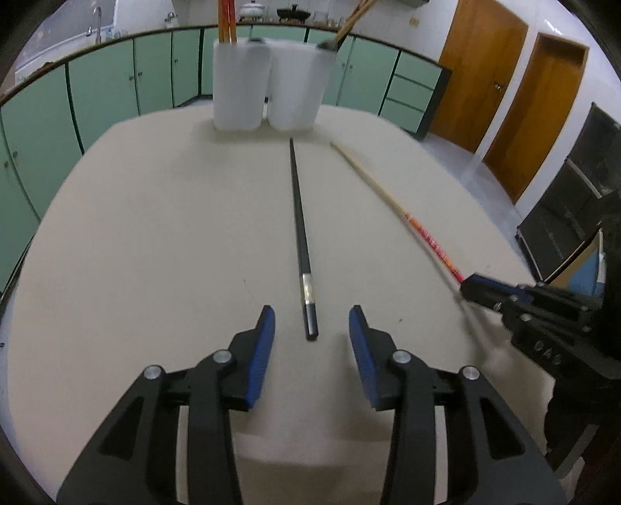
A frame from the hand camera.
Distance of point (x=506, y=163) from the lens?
1.824 meters
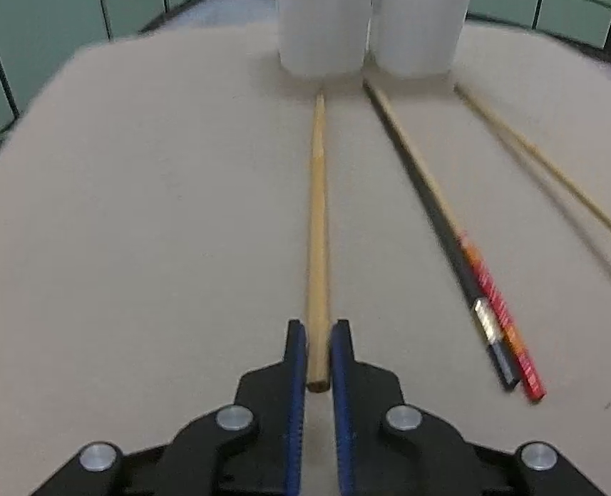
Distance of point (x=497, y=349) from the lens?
0.164 meters
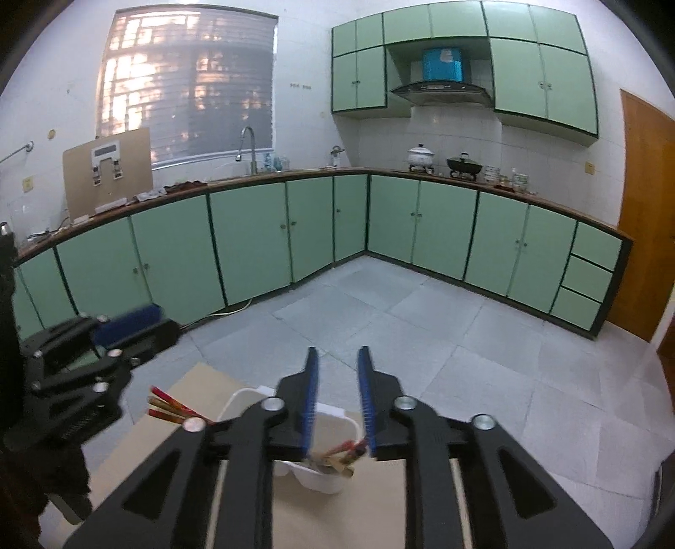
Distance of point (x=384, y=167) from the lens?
2.469 meters
